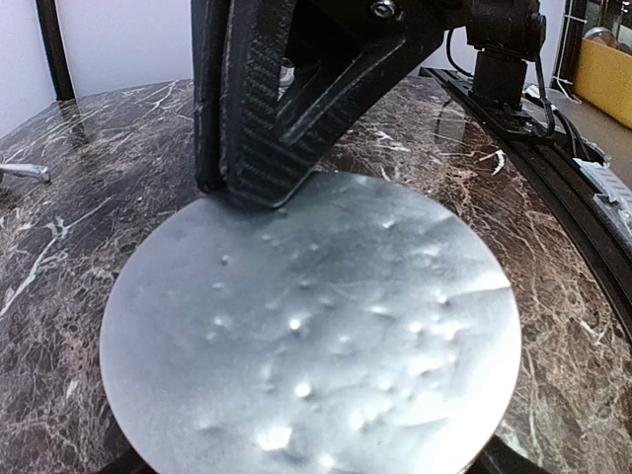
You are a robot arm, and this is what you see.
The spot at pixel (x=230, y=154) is 3 inches above the table.
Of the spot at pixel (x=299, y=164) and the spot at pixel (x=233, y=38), the spot at pixel (x=233, y=38) is higher.
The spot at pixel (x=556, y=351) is 0 inches above the table.
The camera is 4 inches above the table.
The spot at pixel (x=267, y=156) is 3 inches above the table.
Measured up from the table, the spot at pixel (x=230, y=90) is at 4 inches.
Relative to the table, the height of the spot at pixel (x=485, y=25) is 4 inches.
